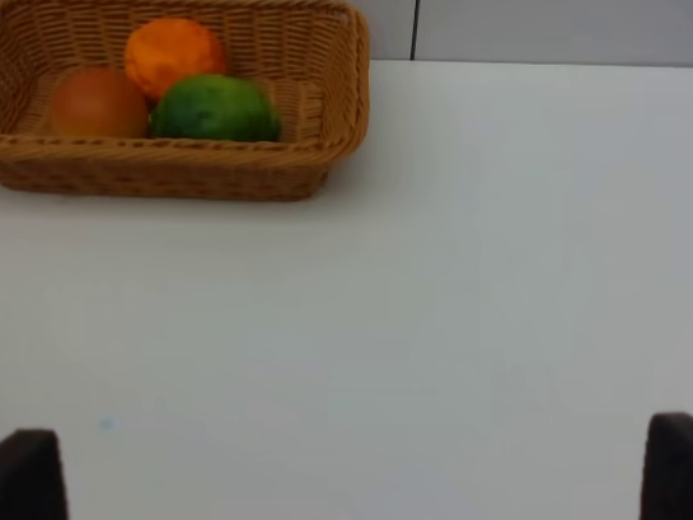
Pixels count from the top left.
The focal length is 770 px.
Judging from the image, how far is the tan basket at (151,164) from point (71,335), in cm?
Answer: 11.7 centimeters
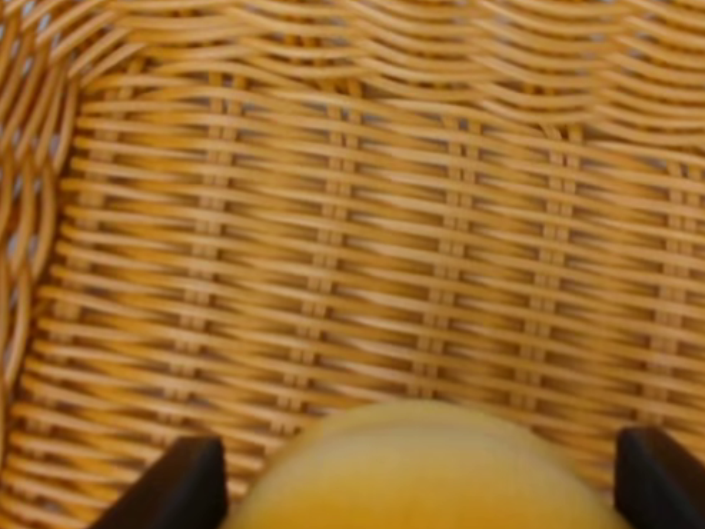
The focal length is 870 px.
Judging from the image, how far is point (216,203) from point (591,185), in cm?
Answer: 8.3 centimeters
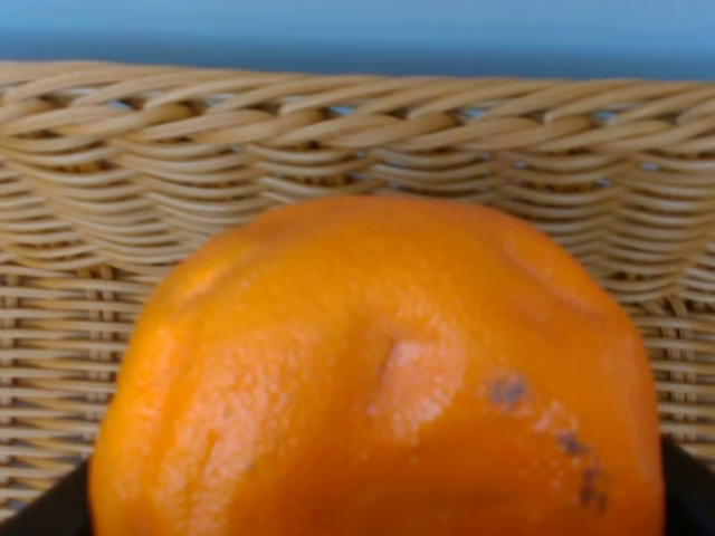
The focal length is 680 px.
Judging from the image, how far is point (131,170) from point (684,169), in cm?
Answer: 11.3 centimeters
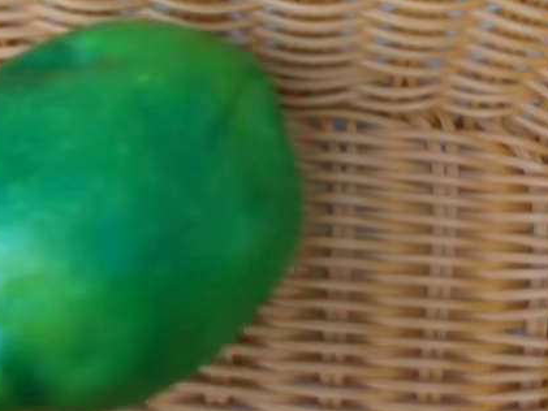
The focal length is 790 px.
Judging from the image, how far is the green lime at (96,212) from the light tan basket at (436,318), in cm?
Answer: 11.1 centimeters
